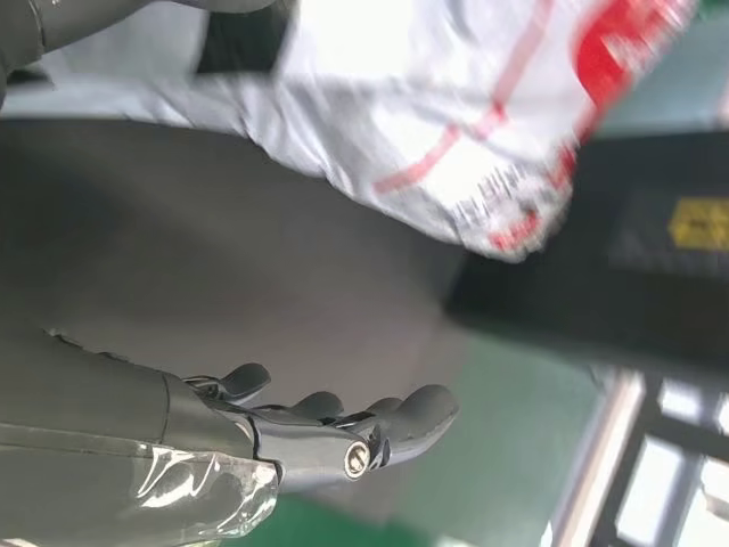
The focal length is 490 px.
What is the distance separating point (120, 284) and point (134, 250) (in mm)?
15

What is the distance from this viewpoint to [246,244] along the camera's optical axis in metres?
0.224

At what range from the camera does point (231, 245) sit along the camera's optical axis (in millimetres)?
220

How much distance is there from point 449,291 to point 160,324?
18.2 centimetres

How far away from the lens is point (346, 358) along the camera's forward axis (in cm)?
27.6

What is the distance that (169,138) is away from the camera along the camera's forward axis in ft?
0.636

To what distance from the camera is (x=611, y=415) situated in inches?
80.10

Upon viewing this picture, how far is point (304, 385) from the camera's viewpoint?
0.260 m

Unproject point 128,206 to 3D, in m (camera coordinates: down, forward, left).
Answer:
(-0.027, 0.188, 0.094)

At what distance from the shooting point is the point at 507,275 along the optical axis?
0.959ft

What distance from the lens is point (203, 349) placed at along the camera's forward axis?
0.219m

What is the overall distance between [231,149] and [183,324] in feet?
0.262

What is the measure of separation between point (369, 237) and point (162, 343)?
0.121m

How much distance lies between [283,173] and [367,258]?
6.9cm

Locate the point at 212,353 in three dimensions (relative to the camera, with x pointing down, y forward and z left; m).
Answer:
(0.037, 0.223, 0.071)

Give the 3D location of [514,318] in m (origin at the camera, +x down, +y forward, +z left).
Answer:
(0.025, 0.281, -0.083)

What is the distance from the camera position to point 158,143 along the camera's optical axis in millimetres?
192

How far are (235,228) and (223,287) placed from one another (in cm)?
2.8
